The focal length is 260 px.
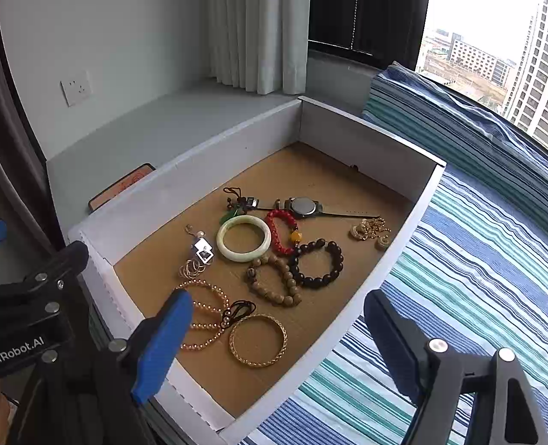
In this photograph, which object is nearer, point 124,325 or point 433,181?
point 124,325

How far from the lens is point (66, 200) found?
0.45 meters

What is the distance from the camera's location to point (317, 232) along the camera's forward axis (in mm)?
387

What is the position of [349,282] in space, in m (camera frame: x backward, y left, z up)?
(-0.332, -0.099, -0.080)

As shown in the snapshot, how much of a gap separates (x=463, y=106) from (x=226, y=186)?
1.923ft

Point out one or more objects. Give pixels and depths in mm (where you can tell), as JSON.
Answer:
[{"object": "gold bangle", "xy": [257, 339]}, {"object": "red bead bracelet", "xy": [281, 230]}, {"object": "pale jade bangle", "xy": [243, 238]}, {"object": "white cardboard box", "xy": [177, 197], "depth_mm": 385}, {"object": "watch", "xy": [302, 207], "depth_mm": 404}, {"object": "dark bead bracelet", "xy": [317, 263]}]

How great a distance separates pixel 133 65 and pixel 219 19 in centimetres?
30.1

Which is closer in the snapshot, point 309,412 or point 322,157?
point 309,412

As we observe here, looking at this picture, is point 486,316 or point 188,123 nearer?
point 486,316

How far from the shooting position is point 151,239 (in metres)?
0.38

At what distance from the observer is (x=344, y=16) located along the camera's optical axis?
617 mm

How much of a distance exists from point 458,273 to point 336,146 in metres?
0.32

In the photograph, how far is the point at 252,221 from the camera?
0.39m

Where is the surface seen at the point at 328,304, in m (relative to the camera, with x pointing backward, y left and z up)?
(-0.314, -0.068, -0.102)

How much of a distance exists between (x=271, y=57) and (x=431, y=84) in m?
0.45

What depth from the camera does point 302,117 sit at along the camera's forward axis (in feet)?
1.65

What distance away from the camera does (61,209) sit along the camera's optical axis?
0.43m

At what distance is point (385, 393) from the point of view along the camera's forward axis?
0.24 m
